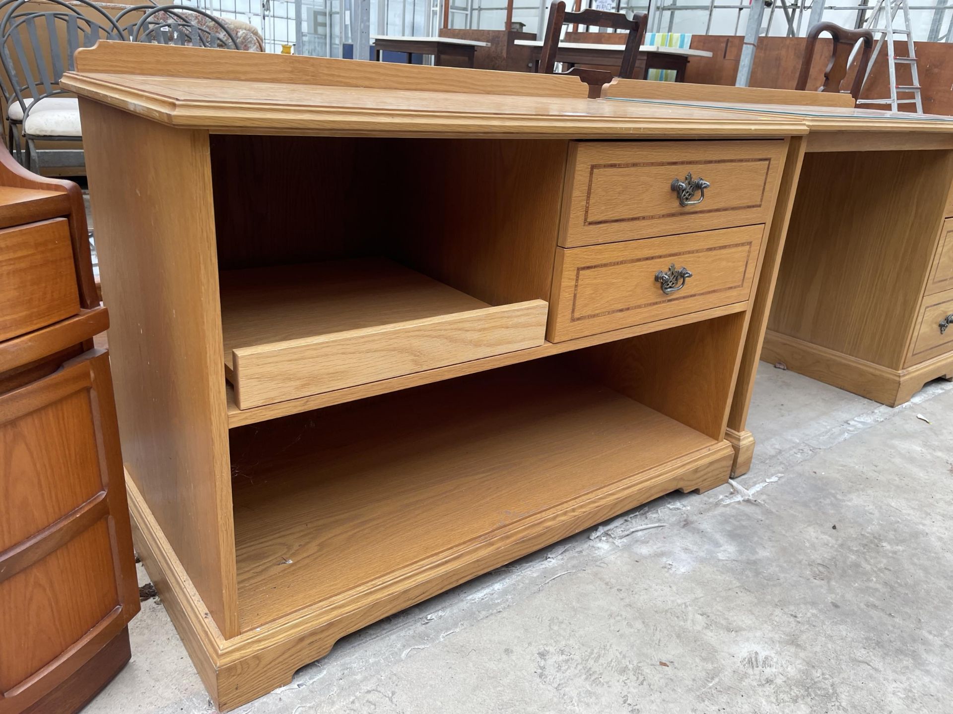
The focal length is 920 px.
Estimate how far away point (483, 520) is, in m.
1.467
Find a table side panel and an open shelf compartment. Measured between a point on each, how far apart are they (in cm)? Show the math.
Table side panel: pixel (168, 335), depth ≈ 116.1 cm
Open shelf compartment: pixel (437, 479), depth ≈ 157.1 cm
Offset across the image ≈ 39.9 cm
Depth offset = 157.1 - 116.1 = 41.0 cm
Straight-line distance = √(offset across the image² + depth offset²) = √(39.9² + 41.0²) = 57.2 cm
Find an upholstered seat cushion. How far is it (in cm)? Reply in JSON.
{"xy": [42, 106], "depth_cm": 261.7}
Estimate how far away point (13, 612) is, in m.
1.069
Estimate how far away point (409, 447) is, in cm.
166.4
